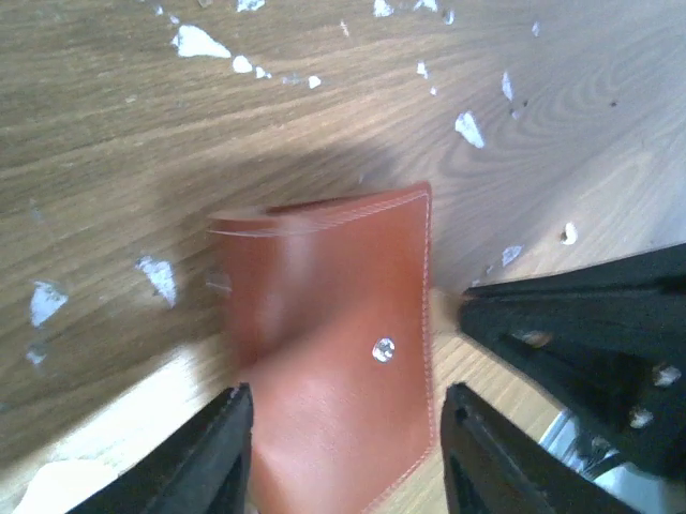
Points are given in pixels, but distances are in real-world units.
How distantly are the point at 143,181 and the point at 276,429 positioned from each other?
0.071 metres

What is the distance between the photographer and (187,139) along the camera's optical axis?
0.105m

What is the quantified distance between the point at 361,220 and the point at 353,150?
30mm

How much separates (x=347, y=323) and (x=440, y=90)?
9.9cm

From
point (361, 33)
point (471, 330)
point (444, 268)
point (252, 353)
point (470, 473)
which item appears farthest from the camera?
point (444, 268)

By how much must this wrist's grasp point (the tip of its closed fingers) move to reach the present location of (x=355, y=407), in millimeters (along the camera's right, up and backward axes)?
(4, -11, -34)

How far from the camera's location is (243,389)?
3.72 inches

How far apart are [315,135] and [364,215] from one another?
30mm

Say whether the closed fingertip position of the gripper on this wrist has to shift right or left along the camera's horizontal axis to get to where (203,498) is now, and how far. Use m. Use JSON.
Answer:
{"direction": "left", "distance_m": 0.024}

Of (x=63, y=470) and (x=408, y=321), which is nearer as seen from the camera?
(x=63, y=470)

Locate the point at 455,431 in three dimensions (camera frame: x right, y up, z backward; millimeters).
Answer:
(24, -36, -90)

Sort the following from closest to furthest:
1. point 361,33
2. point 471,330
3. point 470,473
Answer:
point 470,473
point 361,33
point 471,330

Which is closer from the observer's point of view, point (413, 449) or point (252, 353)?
point (252, 353)

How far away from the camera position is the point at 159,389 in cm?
11.0

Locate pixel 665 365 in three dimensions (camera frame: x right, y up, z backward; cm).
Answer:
(9.2, -3.0, -11.8)

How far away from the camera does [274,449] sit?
0.366 feet

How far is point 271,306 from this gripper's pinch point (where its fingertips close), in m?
0.031

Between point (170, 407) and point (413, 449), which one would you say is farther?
point (413, 449)

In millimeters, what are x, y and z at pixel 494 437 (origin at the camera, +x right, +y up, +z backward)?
(25, -29, -68)

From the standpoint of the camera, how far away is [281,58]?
118 mm

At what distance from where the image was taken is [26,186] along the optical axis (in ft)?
0.282

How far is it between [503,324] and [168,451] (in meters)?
0.117

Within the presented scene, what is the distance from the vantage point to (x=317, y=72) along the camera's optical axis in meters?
0.126

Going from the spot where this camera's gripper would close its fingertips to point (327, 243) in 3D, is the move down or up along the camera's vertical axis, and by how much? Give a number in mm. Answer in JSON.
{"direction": "up", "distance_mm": 39}

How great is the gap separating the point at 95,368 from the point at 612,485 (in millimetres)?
377

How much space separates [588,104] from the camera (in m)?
0.246

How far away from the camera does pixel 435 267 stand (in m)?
0.175
